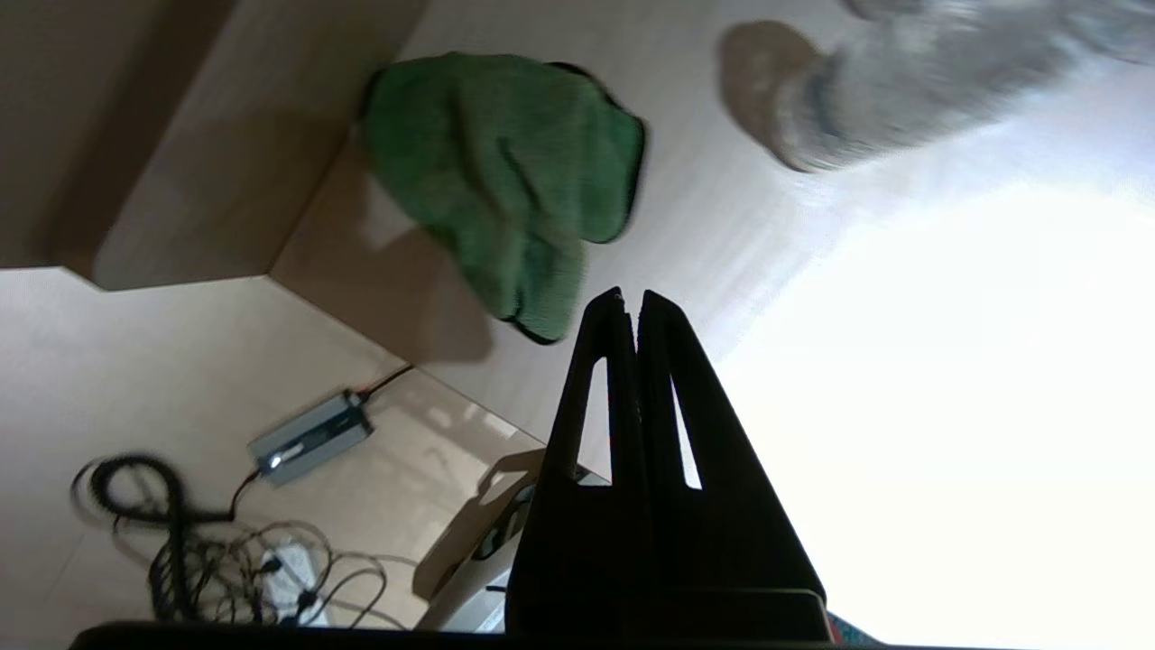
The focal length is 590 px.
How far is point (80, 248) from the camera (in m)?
0.217
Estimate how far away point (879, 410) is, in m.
0.413
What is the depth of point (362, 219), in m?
0.364
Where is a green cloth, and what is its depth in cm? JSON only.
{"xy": [503, 141], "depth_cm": 27.7}
